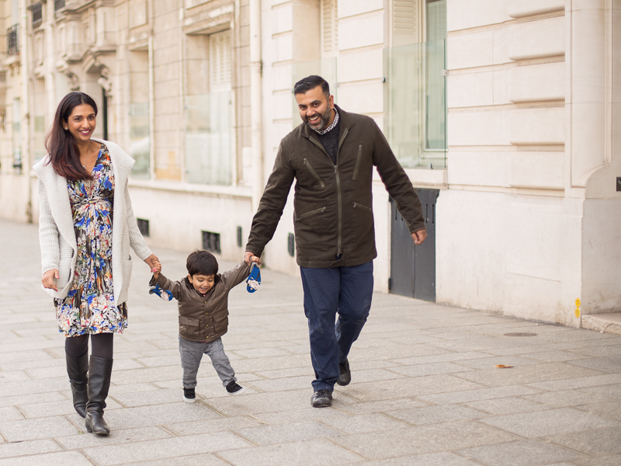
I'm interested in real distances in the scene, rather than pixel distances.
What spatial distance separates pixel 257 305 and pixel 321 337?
441 cm

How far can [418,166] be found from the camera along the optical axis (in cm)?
989

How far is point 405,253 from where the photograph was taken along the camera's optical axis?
32.7ft

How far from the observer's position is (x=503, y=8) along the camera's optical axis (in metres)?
8.44

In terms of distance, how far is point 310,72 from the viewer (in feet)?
39.4

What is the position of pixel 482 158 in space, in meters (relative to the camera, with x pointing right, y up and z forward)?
(1.70, 0.74, 8.79)

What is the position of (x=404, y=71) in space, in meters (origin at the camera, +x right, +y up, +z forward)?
(1.06, 1.82, 10.06)

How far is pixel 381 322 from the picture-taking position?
834cm

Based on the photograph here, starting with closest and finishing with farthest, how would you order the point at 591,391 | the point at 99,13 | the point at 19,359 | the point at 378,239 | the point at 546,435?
the point at 546,435 → the point at 591,391 → the point at 19,359 → the point at 378,239 → the point at 99,13

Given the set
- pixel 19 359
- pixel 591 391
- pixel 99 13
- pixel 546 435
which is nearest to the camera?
pixel 546 435

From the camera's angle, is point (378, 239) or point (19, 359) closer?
point (19, 359)

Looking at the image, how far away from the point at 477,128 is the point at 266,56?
5190mm

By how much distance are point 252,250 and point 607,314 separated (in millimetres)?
3677

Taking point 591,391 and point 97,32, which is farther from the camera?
point 97,32

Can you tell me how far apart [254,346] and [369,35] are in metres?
4.69

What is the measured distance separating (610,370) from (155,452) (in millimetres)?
3179

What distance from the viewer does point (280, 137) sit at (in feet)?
42.2

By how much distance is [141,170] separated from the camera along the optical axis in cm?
1859

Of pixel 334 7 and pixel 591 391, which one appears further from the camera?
pixel 334 7

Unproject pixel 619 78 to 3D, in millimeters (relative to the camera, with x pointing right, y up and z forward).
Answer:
(2605, 1304, 7508)

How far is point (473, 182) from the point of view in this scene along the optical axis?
8.91m

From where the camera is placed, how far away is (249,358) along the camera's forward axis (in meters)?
6.86

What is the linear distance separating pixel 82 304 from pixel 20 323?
434 cm
